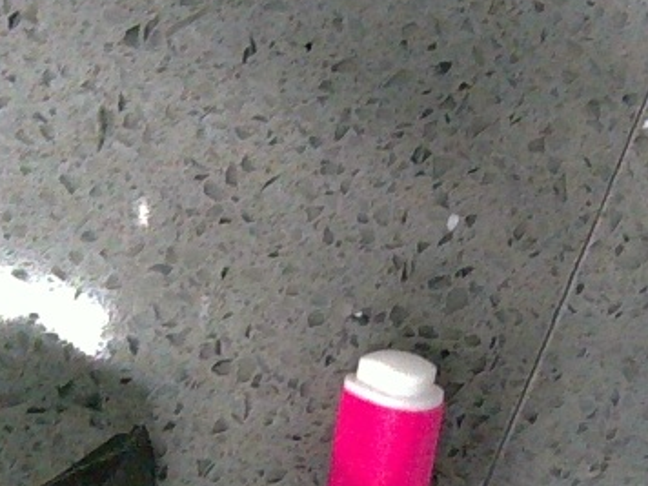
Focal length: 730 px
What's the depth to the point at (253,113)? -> Close to 10.6 centimeters.
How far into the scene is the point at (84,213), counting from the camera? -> Estimated at 10.2 centimeters.
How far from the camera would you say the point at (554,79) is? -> Close to 11.6 centimeters.
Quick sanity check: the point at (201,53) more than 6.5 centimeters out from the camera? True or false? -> true
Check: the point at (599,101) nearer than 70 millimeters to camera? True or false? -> false
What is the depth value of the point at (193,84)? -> It's about 10.4 centimeters away.
